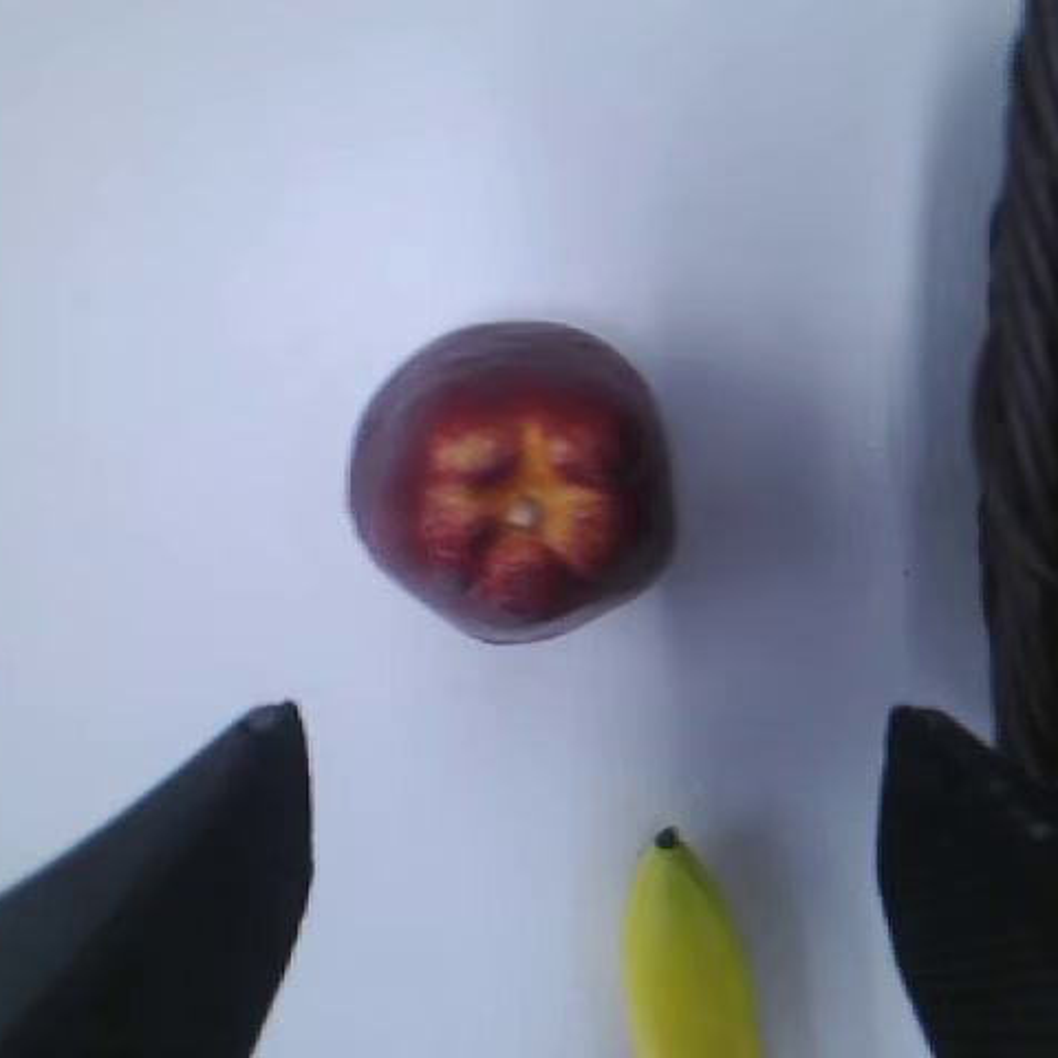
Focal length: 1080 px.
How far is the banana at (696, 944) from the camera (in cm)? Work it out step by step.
Real size ~ 3.0 cm
Edges: (621, 953), (742, 940)
Apparent size = sqrt((742 - 621)**2 + (953 - 940)**2) = 122 px
Depth = focal length * real size / apparent size = 1080 * 3.0 / 122 = 26.6 cm
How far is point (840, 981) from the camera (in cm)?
28.2
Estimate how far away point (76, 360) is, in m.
0.262
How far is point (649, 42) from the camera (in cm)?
24.2
